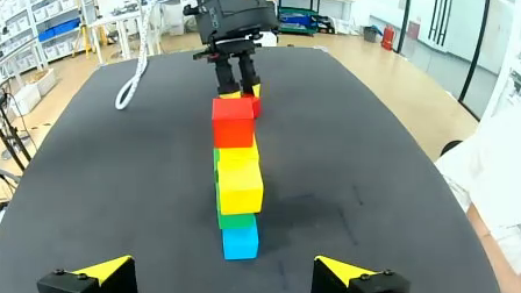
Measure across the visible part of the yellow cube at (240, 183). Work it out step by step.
Real size ≈ 3.8 cm
Edge pixels: (240, 162), (240, 213)
Size in the image = 213 - 162 = 51 px
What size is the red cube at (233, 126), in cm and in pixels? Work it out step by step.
Real size ≈ 3.8 cm
Edge pixels: (233, 99), (233, 147)
Size in the image = 147 - 99 = 48 px
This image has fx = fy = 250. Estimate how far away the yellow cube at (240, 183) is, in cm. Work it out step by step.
Distance from the camera = focal length * real size / size in the image = 250 * 3.8 / 51 = 18.6 cm
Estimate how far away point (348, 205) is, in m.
0.258
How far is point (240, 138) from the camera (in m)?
0.189
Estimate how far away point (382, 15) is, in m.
3.110
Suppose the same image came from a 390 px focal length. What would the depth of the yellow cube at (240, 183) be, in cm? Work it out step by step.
Distance from the camera = focal length * real size / size in the image = 390 * 3.8 / 51 = 29.1 cm
